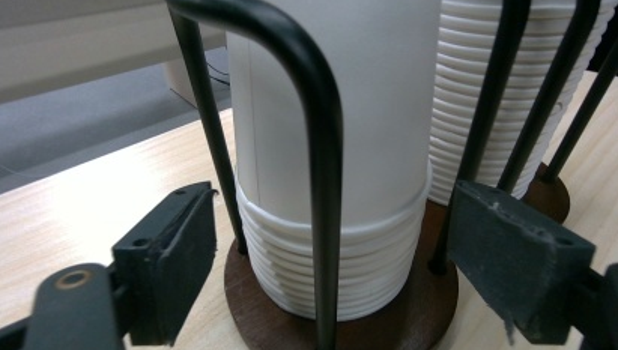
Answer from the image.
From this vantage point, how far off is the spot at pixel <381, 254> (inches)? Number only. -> 4
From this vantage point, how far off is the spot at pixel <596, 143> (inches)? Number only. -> 9
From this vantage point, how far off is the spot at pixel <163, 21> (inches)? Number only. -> 50
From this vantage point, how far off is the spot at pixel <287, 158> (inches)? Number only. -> 4
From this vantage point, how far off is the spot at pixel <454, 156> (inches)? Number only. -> 6
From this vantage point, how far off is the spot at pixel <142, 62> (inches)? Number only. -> 51
